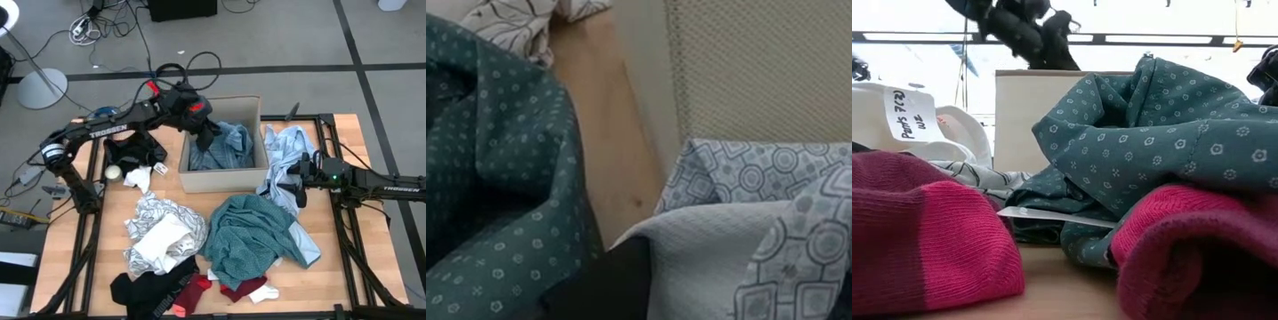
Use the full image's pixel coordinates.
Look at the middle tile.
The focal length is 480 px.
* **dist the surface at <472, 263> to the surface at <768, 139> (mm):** 120
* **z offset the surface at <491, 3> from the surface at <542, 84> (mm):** 156
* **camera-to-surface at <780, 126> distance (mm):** 188
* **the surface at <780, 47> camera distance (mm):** 167
